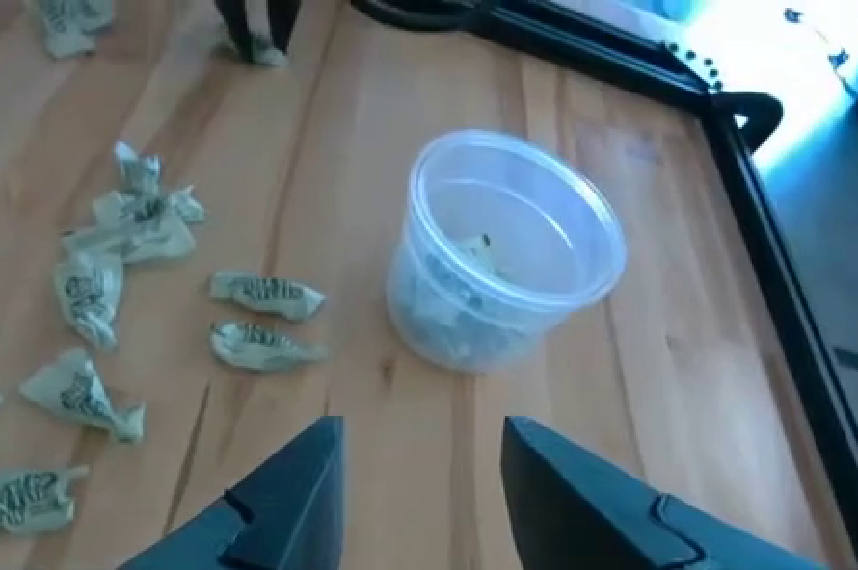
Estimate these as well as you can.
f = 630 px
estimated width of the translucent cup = 9.5 centimeters
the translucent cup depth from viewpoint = 34.3 centimeters
